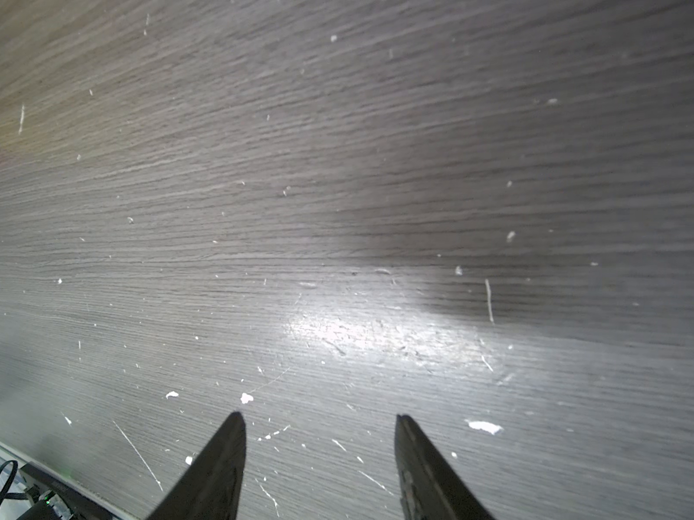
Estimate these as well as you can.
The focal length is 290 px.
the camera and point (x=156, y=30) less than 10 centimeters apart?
No
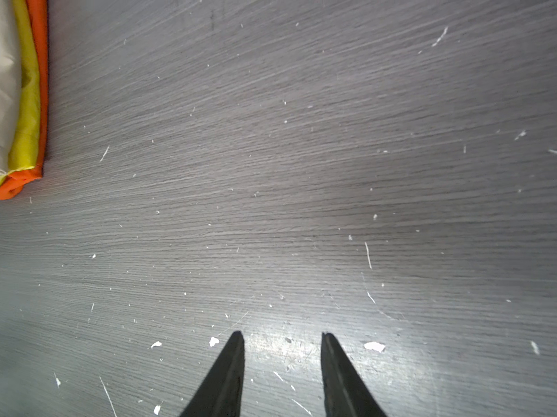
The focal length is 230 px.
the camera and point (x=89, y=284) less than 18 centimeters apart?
No
